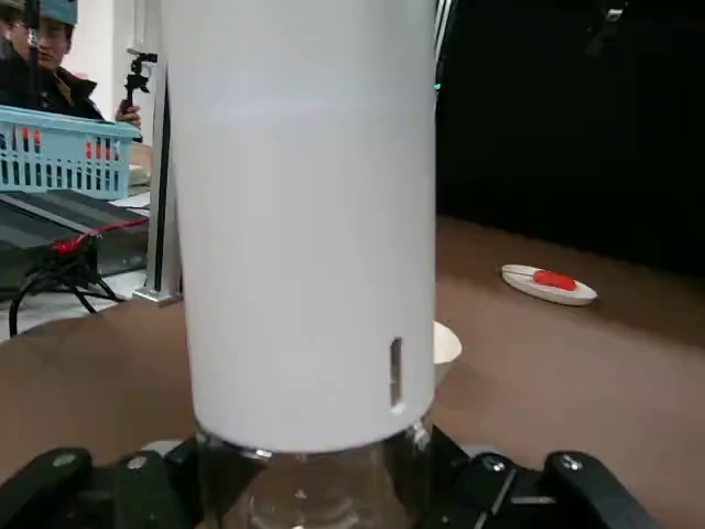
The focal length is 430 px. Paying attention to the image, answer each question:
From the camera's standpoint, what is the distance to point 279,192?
77 mm

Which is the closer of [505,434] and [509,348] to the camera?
[505,434]

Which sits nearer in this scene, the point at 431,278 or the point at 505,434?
the point at 431,278

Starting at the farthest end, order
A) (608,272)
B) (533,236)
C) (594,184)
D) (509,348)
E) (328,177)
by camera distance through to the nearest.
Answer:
1. (533,236)
2. (594,184)
3. (608,272)
4. (509,348)
5. (328,177)

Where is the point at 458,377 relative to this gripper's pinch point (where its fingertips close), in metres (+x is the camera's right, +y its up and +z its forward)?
(0.122, -0.066, 0.311)

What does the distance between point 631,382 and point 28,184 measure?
1058 millimetres

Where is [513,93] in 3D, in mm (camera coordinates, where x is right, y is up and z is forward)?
(515, 574, 1374)

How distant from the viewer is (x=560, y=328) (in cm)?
66.8

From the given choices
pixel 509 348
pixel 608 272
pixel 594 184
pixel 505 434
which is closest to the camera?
pixel 505 434

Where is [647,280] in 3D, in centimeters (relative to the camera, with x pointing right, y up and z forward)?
(79.6, -2.7, 115.3)

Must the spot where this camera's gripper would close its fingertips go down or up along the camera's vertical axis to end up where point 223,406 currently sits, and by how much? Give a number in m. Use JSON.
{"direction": "up", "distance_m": 0.022}

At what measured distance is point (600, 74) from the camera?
1.26 m

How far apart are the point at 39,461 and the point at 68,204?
2.140 feet

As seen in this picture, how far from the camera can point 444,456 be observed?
0.343 ft

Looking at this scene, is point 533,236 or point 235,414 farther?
point 533,236

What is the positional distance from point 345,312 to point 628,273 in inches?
53.08

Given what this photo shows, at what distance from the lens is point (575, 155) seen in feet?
4.43

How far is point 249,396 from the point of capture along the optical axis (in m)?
0.09

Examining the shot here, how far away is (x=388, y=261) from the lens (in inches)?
3.32

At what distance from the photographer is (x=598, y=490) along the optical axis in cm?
8.7

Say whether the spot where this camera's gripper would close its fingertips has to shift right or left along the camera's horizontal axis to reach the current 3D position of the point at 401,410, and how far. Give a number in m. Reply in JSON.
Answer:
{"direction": "right", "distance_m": 0.018}

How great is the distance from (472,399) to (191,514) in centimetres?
38.9

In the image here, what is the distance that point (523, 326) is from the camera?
2.129ft

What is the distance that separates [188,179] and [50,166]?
94.5 cm

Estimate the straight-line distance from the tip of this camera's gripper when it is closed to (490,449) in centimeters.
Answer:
26.1

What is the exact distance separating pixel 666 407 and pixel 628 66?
114.8 cm

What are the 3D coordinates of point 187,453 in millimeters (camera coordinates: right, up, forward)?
(-42, -46, 106)
